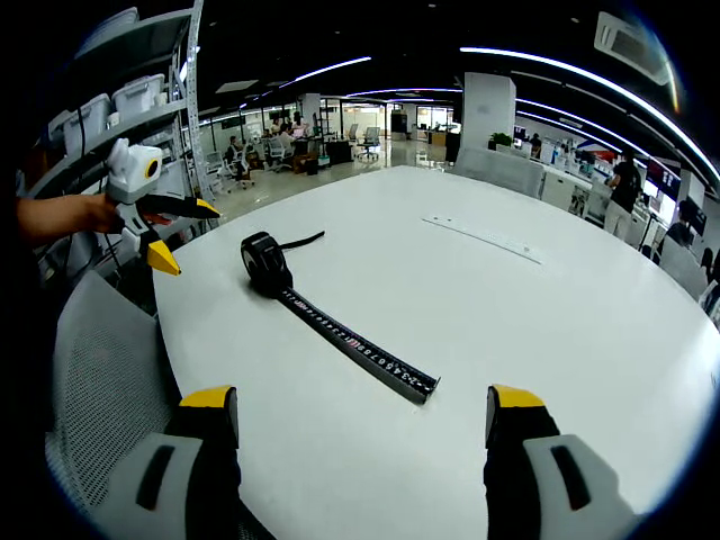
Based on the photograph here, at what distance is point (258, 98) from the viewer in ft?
14.64

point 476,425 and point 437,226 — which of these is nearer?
point 476,425

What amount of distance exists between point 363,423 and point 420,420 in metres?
0.05

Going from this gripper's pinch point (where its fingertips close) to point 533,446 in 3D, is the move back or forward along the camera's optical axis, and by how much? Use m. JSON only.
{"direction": "back", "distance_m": 0.073}

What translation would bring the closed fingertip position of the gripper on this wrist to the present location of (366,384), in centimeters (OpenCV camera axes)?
(-0.2, 4.7, 10.1)

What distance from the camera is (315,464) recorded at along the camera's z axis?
0.16 metres

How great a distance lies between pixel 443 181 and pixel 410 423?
2.986ft

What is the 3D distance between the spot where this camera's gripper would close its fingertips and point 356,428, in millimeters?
99

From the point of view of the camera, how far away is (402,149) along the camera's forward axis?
5.12m

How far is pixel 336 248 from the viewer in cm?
44.5

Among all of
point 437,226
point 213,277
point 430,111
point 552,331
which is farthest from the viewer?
point 430,111

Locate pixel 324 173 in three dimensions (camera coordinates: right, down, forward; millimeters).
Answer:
(-755, -1971, 4156)

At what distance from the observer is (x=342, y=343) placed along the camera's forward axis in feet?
0.85

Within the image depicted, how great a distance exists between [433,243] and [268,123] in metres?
6.66

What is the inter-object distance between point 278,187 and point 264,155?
1865 mm

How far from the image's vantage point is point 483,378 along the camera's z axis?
0.22m

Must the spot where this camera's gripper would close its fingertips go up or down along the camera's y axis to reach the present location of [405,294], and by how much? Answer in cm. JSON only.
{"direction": "up", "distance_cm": 3.9}

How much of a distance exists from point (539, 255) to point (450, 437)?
436 millimetres

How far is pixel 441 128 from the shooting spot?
5.06m

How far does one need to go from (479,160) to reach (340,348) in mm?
1112

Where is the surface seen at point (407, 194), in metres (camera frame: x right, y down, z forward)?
(0.138, -0.267, 0.715)

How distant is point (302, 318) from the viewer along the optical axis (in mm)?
300

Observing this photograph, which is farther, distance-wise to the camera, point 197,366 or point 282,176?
point 282,176

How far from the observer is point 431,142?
5.21 metres

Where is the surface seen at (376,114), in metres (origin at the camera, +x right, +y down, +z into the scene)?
(0.319, -4.422, 5.321)

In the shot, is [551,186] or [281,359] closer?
[281,359]

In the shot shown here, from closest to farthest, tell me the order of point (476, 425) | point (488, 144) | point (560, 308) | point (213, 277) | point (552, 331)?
point (476, 425)
point (552, 331)
point (560, 308)
point (213, 277)
point (488, 144)
